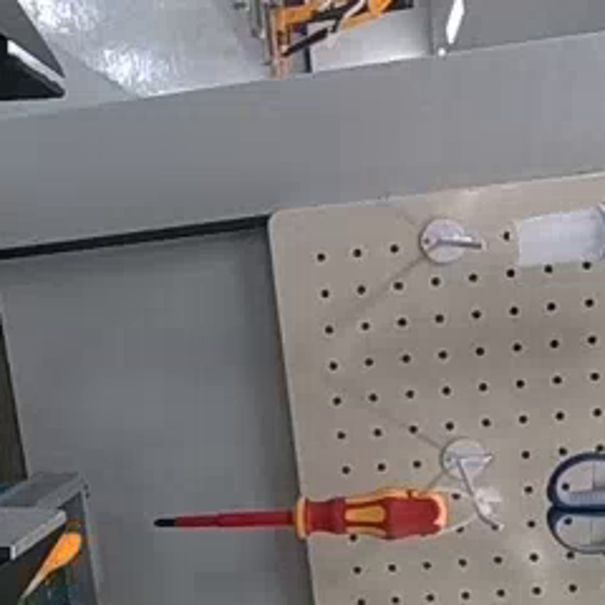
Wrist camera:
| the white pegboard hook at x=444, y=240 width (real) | 1.3 inches |
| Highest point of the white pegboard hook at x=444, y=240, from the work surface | 1.3 inches |
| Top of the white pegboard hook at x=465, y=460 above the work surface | 1.2 inches |
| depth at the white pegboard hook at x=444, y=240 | 16.4 inches |
